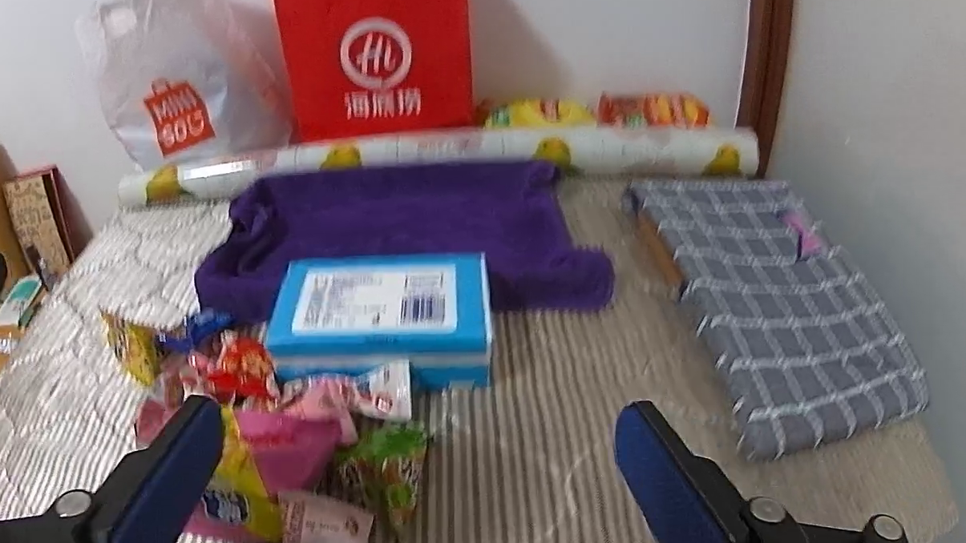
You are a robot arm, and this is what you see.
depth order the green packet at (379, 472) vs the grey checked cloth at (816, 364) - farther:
the grey checked cloth
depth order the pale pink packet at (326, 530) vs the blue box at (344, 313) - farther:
the blue box
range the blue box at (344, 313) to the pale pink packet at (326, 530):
15.4 centimetres
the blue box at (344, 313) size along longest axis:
15.8 centimetres
